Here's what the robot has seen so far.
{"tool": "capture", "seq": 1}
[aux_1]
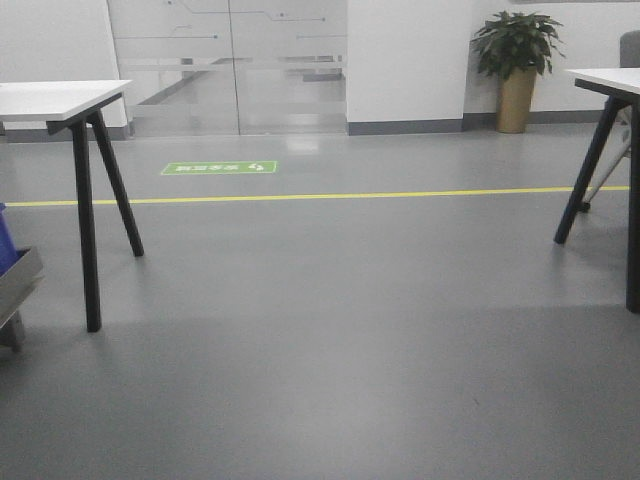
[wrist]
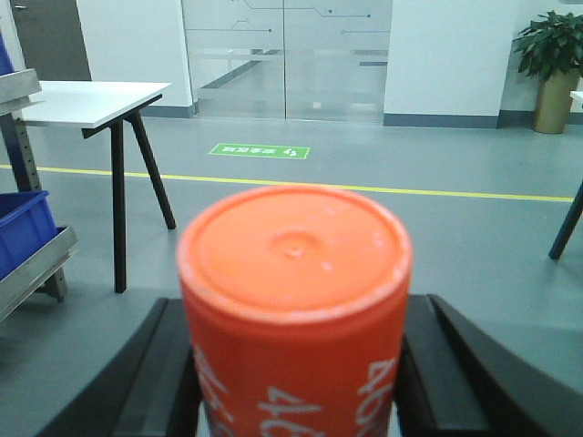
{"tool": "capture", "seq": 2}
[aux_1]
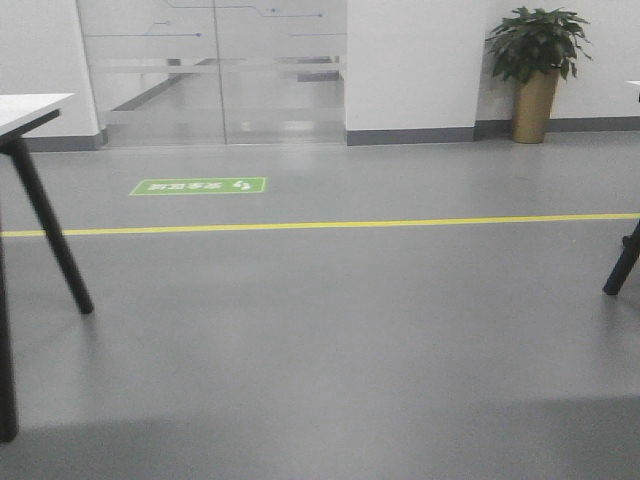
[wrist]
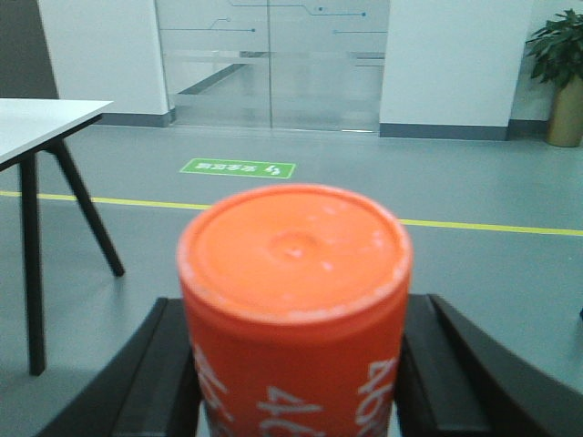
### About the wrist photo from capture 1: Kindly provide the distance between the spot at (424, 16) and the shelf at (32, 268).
Estimated: 333 centimeters.

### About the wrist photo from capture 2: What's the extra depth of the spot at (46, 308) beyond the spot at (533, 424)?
163 centimeters, approximately.

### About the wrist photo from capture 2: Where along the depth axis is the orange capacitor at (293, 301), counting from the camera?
It's roughly 7 centimeters from the lens.

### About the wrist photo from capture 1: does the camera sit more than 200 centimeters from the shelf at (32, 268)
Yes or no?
no

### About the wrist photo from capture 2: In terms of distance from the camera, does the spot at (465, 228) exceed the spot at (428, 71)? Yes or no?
no

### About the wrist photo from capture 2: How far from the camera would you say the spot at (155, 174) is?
It's about 289 centimeters away.

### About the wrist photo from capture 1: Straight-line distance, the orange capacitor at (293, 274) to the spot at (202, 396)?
Straight line: 4 centimeters.

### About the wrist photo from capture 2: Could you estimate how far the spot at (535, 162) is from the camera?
About 299 centimeters from the camera.

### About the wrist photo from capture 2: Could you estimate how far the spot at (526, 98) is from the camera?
Depth: 339 centimeters.

